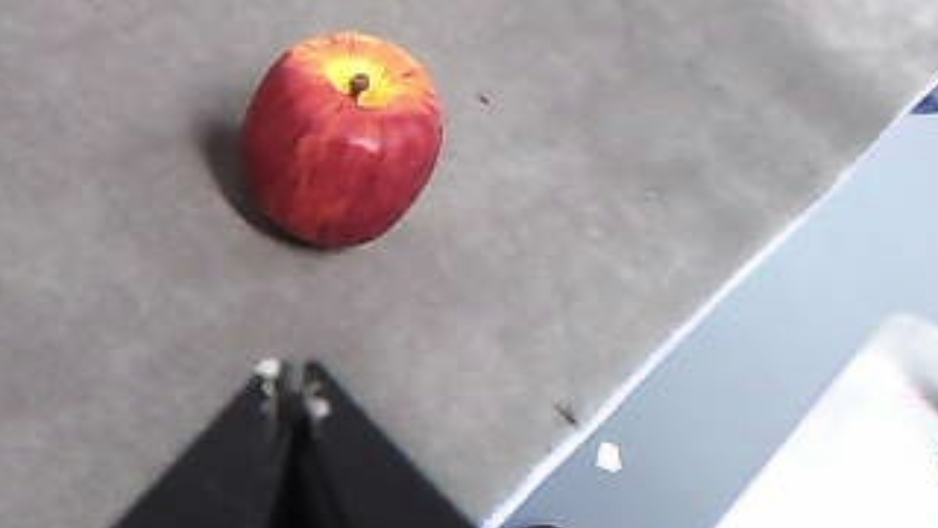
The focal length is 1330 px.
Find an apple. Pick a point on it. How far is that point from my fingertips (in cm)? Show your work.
Where the fingertips would meet: pixel (290, 409), depth: about 13.3 cm
Apple: pixel (344, 124), depth: about 44.8 cm
Forward = object depth - fingertip depth = 44.8 - 13.3 = 31.5 cm
Right of the fingertips: about 1.8 cm
Down from the fingertips: about -3.2 cm
Distance = sqrt(forward^2 + right^2 + down^2) = sqrt(31.5^2 + 1.8^2 + (-3.2)^2) = 31.7 cm
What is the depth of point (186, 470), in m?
0.106
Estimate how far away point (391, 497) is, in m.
0.100
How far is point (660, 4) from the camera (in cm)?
71.0
